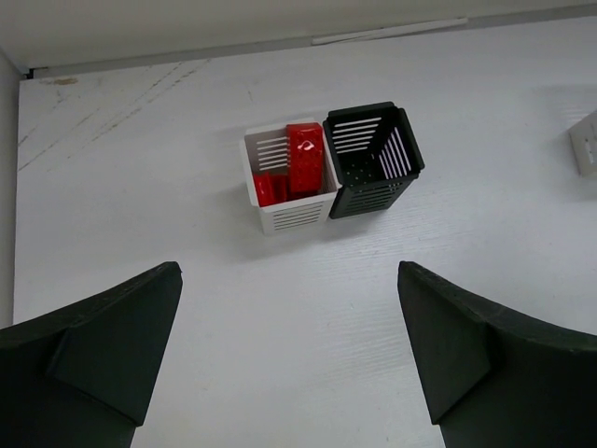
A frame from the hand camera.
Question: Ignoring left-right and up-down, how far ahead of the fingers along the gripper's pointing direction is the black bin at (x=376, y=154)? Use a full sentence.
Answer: Counting only the direction the gripper points, the black bin at (x=376, y=154) is ahead of the jaw tips by 10.7 inches.

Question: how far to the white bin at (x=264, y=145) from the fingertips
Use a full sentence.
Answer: Right now, the white bin at (x=264, y=145) is 9.7 inches from the gripper tips.

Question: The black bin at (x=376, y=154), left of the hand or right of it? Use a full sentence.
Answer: Measured against the claw, the black bin at (x=376, y=154) lies right.

